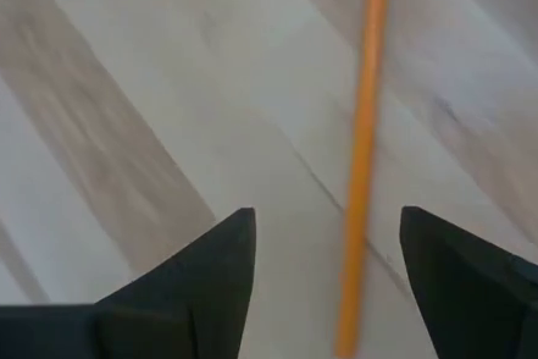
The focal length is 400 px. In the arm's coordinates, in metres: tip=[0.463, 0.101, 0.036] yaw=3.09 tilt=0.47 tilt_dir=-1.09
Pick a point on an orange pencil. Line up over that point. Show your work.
Orange pencil: at (362, 138)
Spot straight below the gripper: (346, 206)
Error right in the image ≈ 0.006 m
Error up in the image ≈ 0.026 m
Image right, in the arm's axes = (cos(yaw), sin(yaw)) = (cos(3.09), sin(3.09)) = (-0.999, 0.052)
Image up, in the arm's axes = (-sin(yaw), cos(yaw)) = (-0.052, -0.999)
Move = error right · image right + error up · image up = 0.006 · (-0.999, 0.052) + 0.026 · (-0.052, -0.999) = (-0.007, -0.026) m
Goal = tip + move = (0.463, 0.101) + (-0.007, -0.026) = (0.456, 0.075) m
Length of the move = √((-0.007)² + (-0.026)²) = 0.027 m
Lined up before moving (within 0.02 m)? 0.027 ≥ 0.02, so no
